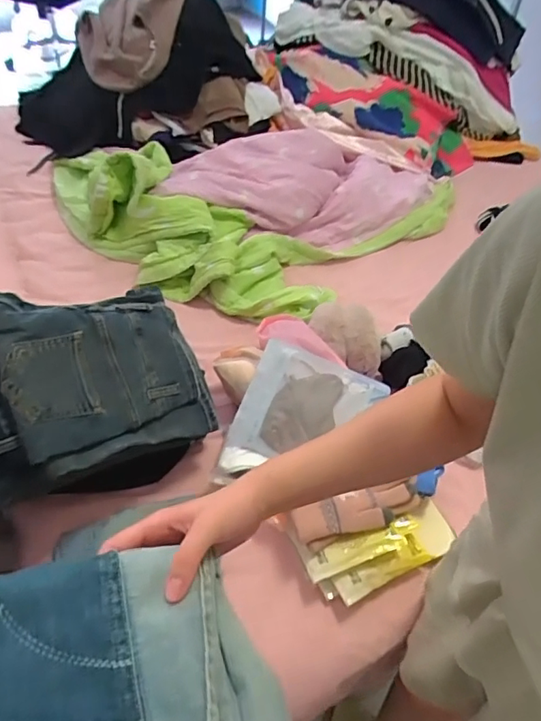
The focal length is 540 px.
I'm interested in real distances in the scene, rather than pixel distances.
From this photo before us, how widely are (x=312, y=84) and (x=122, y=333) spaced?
43.80 inches

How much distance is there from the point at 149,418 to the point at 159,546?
384 mm

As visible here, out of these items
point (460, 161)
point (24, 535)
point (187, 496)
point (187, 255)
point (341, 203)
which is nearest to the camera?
point (24, 535)

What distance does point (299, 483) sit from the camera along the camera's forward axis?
16.96 inches

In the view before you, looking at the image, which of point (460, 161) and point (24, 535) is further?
point (460, 161)

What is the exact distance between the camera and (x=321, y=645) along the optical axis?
713 mm

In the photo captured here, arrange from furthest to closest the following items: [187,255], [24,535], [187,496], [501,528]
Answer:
[187,255], [187,496], [24,535], [501,528]

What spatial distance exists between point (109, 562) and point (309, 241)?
3.229 feet

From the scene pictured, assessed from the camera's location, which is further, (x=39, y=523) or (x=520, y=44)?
(x=520, y=44)

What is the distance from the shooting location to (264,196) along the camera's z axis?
1.176 meters

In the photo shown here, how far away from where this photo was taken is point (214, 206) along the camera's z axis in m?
1.157

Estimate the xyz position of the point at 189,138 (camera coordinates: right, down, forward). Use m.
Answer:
(-0.208, -0.568, 1.379)

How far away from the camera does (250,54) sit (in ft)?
4.883

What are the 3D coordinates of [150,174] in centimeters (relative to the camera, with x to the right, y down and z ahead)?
(-26.1, -40.3, 116.9)

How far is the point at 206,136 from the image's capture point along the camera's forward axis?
138.3cm

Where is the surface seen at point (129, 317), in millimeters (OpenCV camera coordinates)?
(-204, -62, 780)

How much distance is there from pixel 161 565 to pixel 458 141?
155.1 centimetres

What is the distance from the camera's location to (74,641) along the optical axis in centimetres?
32.3

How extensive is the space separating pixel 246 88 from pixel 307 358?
930 mm

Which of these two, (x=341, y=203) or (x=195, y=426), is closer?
(x=195, y=426)

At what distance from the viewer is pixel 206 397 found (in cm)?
82.7

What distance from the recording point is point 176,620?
0.345 meters

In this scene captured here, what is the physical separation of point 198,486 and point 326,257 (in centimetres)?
64.1
